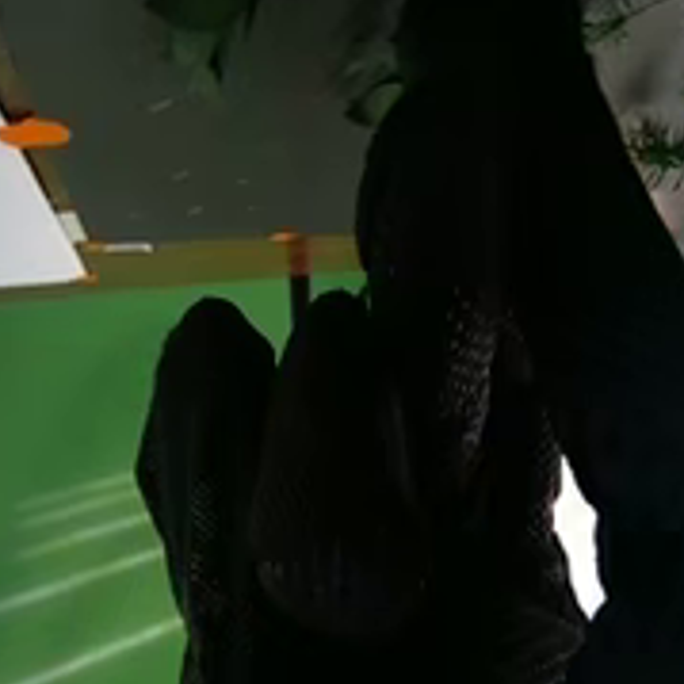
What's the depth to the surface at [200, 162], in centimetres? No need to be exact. 18
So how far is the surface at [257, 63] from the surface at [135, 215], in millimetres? 120
